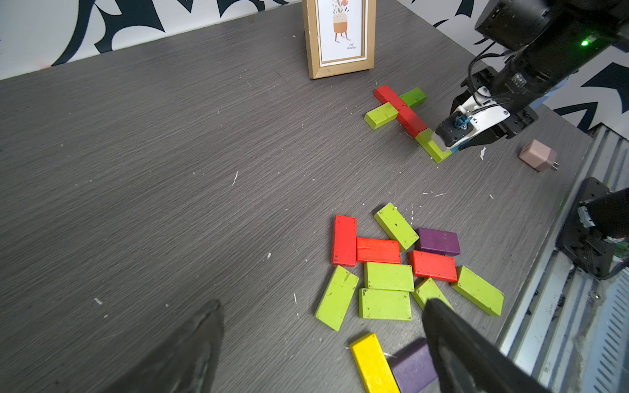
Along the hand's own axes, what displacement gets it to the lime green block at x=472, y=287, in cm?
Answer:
Right 19.5 cm / down 14.4 cm / forward 13.4 cm
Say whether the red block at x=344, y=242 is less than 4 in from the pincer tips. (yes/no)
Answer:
No
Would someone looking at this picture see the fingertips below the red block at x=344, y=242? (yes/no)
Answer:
Yes
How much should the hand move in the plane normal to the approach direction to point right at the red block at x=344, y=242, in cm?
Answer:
Right 3.1 cm / down 9.6 cm
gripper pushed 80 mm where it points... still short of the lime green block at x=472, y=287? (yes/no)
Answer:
Yes
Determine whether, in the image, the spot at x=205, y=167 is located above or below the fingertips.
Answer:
Above
